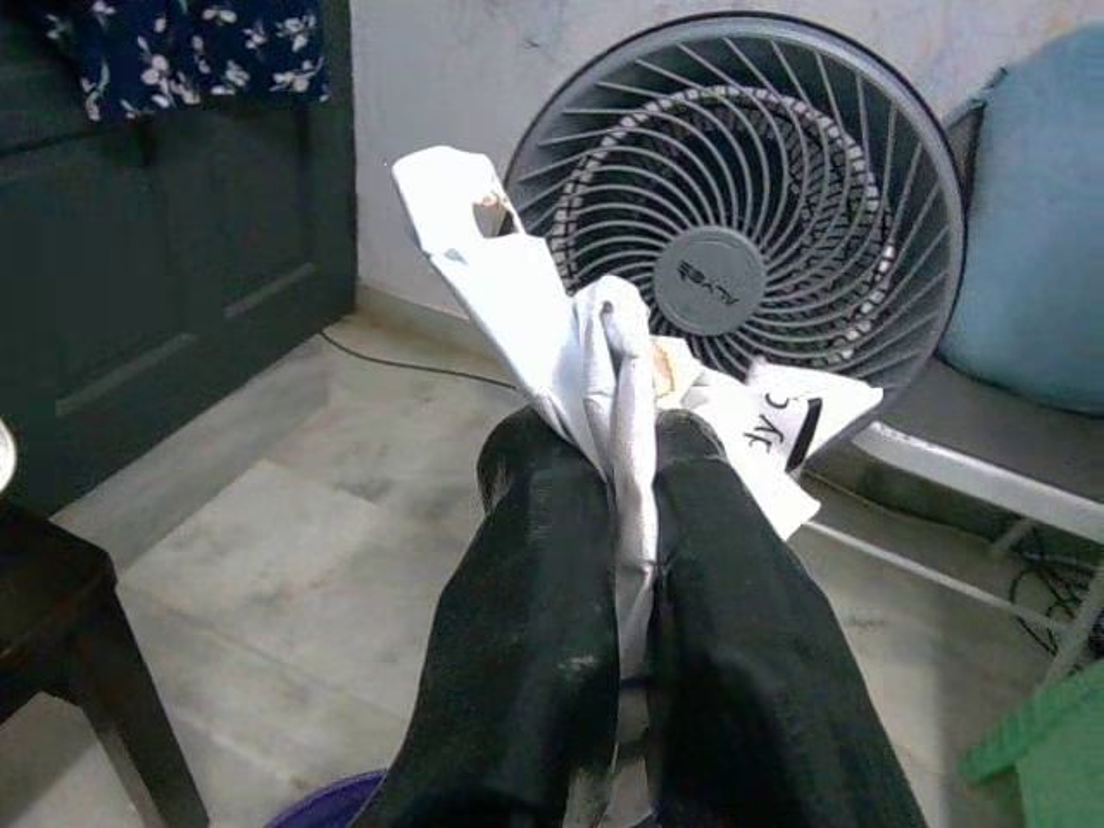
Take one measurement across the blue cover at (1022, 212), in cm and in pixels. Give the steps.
Real span ≈ 40.4 cm
Edge pixels: (1022, 62), (1022, 394)
Span in pixels = 394 − 62 = 332 px
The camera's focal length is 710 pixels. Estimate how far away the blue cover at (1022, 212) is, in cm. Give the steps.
Depth = focal length × real span ÷ span in pixels = 710 × 40.4 ÷ 332 = 86.4 cm
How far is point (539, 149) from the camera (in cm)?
38.3
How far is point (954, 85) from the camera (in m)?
0.928
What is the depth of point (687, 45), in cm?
34.7
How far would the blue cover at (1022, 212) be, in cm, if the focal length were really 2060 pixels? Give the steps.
Depth = focal length × real span ÷ span in pixels = 2060 × 40.4 ÷ 332 = 250.7 cm
